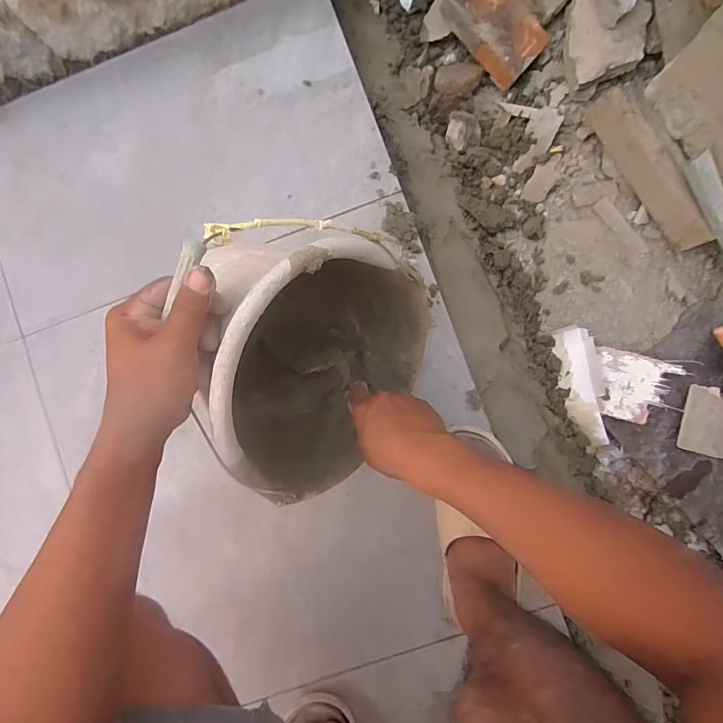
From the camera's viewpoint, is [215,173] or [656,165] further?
[215,173]

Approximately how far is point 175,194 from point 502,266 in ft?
1.61

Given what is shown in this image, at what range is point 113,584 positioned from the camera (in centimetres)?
27.0

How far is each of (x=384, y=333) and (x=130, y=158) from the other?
46.8 cm

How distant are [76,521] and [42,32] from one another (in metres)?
0.68

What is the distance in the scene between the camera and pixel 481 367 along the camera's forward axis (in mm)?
602

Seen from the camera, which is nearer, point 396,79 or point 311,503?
point 311,503

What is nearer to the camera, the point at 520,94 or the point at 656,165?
the point at 656,165

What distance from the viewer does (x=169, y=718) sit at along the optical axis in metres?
0.33

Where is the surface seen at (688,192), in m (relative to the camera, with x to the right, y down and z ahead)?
(0.409, -0.210, 0.517)

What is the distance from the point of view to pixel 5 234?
0.63 metres

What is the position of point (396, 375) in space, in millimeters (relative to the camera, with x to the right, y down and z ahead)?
(46, 19, 533)

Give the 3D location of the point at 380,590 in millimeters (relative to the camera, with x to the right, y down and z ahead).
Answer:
(27, 313, 563)

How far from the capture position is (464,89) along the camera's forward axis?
2.038 ft

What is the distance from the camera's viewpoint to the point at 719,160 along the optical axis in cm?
49.8

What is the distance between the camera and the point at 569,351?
0.60m

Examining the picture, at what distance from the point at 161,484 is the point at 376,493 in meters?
0.31

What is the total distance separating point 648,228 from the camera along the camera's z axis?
575mm

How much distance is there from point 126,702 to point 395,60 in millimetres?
821

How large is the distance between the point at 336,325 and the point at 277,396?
11.8cm

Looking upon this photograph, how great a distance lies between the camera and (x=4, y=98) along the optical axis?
0.65m
